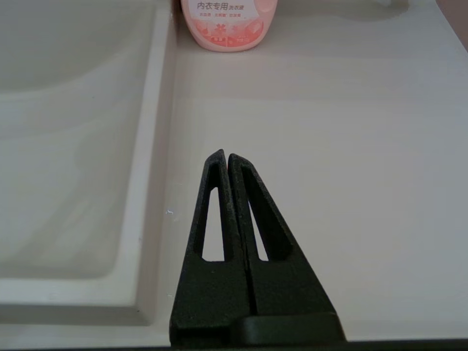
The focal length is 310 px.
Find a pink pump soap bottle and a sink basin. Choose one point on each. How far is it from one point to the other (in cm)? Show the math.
Pink pump soap bottle: at (227, 22), depth ≈ 35.3 cm
Sink basin: at (28, 213), depth ≈ 33.2 cm
Offset in the image plane ≈ 30.3 cm
Depth offset = 35.3 − 33.2 = 2.1 cm
Straight-line distance = √(offset in the image plane² + depth offset²) = √(30.3² + 2.1²) = 30.4 cm
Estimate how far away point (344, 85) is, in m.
0.360
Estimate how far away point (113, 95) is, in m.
0.374
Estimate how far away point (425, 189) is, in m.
0.293
